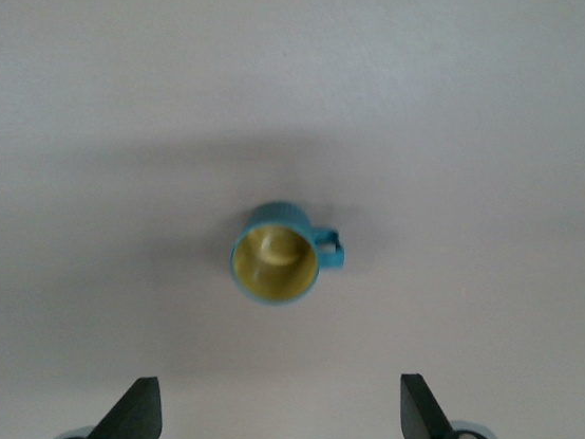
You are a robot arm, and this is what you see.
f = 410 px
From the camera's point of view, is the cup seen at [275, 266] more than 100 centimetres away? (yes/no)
No.
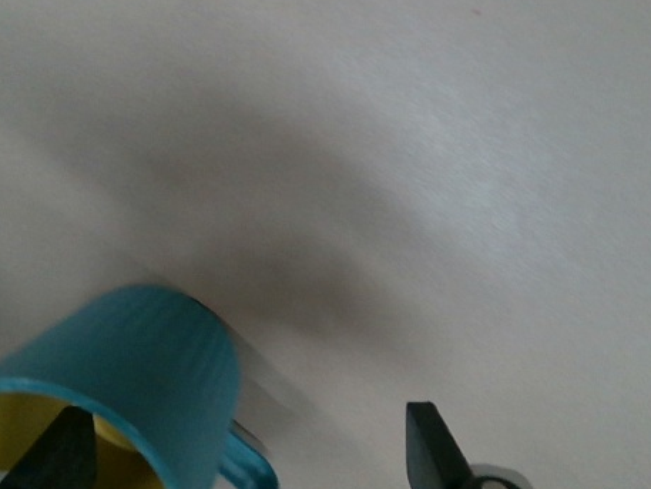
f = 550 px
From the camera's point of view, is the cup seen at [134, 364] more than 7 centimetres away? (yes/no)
Yes.
